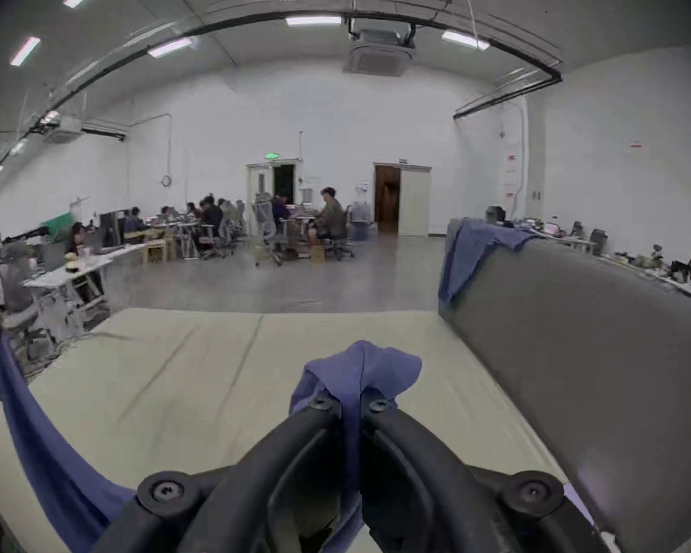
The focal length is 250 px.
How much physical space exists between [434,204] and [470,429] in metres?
7.34

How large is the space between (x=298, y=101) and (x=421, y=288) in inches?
242.01

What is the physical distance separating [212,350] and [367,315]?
2.543 feet

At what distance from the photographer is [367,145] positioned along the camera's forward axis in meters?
6.44

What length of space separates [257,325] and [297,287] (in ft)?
6.59

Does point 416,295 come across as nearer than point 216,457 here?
No

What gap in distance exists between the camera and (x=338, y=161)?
6.54 metres

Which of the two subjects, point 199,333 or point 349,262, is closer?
point 199,333

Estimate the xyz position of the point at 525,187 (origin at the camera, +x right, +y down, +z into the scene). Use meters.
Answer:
(5.108, -2.579, 5.723)

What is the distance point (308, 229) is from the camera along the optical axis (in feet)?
13.93

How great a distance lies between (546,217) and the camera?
5.76 m

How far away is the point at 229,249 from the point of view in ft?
16.10

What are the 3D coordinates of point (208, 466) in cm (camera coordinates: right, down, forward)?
(-34.6, 47.1, 45.0)

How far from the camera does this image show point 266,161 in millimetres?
6359

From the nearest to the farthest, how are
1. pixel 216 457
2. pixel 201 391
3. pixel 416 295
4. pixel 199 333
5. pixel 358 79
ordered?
pixel 216 457 < pixel 201 391 < pixel 199 333 < pixel 416 295 < pixel 358 79

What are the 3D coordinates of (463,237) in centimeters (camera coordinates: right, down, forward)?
(50.5, -17.0, 100.0)

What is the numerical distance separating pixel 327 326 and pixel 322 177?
20.456 ft

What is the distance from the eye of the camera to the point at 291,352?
969 mm

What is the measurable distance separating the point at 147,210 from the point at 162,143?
2182mm

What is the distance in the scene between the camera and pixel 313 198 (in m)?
6.76

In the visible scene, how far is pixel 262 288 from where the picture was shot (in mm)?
3144

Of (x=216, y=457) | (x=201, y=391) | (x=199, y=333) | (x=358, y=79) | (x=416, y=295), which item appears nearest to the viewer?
(x=216, y=457)

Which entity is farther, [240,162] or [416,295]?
[240,162]
